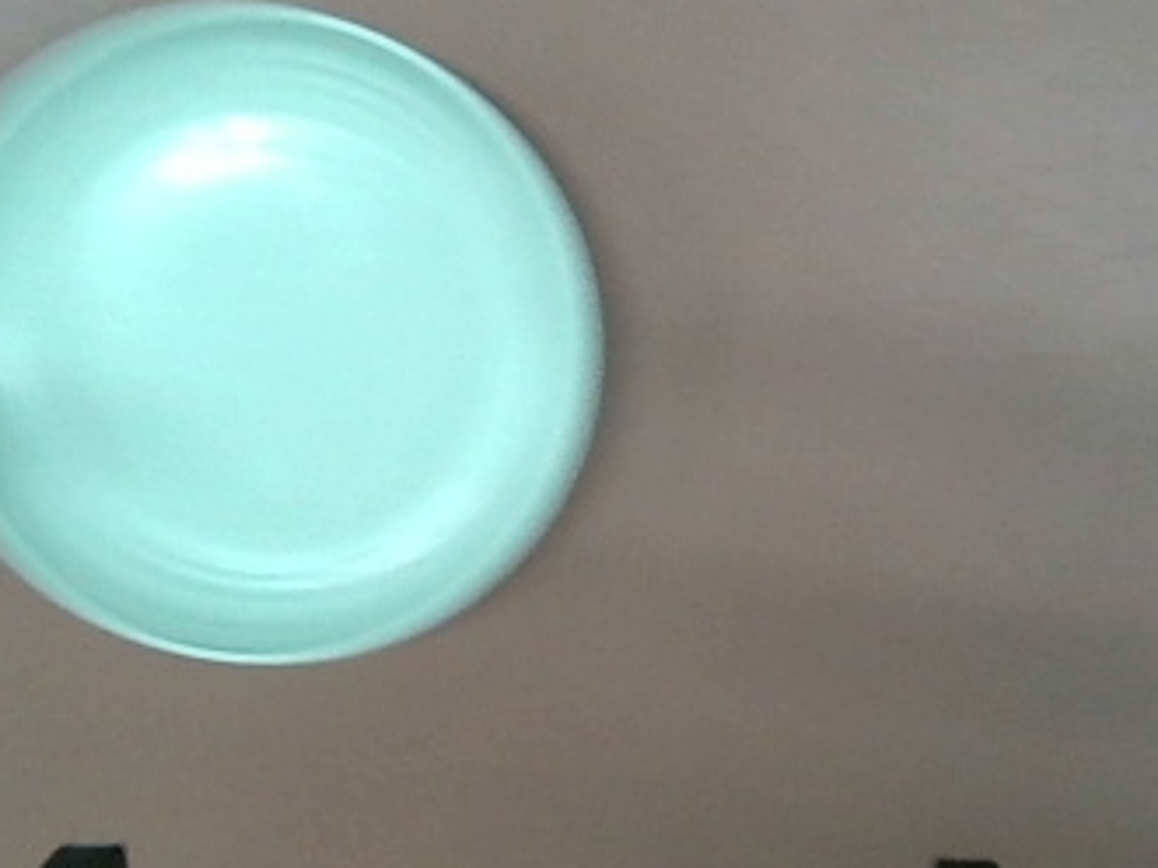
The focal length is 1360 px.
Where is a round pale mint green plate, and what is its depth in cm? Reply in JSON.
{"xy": [250, 292], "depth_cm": 42.0}
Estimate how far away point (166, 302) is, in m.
0.42
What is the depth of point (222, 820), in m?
0.46
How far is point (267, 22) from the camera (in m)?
0.39
